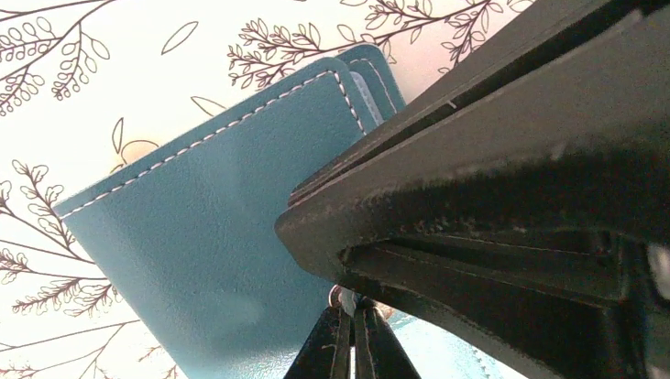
Operator: How far does the spot at (5, 60) lie from the point of view of this shot in inches?
Robot: 3.4in
Operator: Which sits closer to the camera, the spot at (183, 273) or the spot at (621, 321), in this frame?
Robot: the spot at (621, 321)
Operator: What's the distance from my viewpoint to the spot at (17, 378) in inches?
Robot: 4.2in
Operator: dist the spot at (340, 41) to the spot at (5, 60) in inches?
Robot: 2.9in
Operator: closest to cam between the spot at (340, 41) and the spot at (317, 224)?
Robot: the spot at (317, 224)
Operator: What's the distance to the spot at (16, 111) from the camera position in inches?
Robot: 3.6in
